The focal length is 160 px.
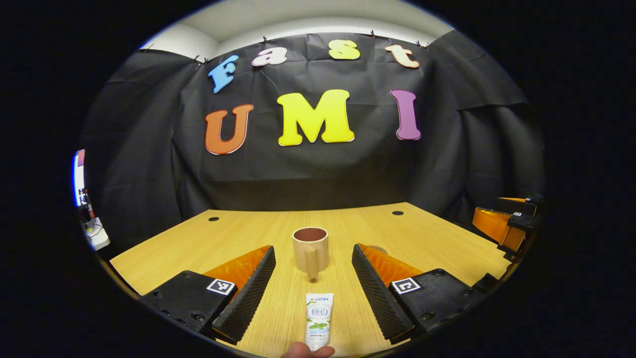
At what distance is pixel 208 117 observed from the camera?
67.4cm

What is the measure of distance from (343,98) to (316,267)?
2.512 ft

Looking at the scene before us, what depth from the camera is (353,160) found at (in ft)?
2.266

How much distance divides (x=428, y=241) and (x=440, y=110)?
2.473ft

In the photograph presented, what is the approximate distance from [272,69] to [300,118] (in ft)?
1.369

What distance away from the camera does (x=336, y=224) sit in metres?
0.541

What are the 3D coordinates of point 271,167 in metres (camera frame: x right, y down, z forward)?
(-0.207, -0.078, 0.708)

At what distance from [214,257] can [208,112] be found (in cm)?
85.8

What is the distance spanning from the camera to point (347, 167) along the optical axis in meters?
0.697

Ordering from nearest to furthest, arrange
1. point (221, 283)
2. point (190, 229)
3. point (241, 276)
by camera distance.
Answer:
point (221, 283)
point (241, 276)
point (190, 229)

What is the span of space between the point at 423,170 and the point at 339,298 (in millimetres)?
739

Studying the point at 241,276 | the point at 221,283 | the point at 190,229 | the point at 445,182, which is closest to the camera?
the point at 221,283

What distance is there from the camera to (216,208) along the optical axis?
731 mm

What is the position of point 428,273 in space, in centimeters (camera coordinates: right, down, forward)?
(6.8, 6.3, 6.3)

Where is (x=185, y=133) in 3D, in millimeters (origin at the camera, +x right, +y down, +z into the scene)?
(-740, -315, 628)

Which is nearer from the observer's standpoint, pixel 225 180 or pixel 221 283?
pixel 221 283

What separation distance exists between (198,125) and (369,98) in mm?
940

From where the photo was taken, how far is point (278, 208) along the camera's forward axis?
28.79 inches

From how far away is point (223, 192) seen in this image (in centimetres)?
71.8

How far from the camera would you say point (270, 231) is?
0.491 metres

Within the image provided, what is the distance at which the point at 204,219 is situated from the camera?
57.4 cm

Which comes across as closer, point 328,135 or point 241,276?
point 241,276

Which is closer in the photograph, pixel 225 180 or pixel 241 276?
pixel 241 276
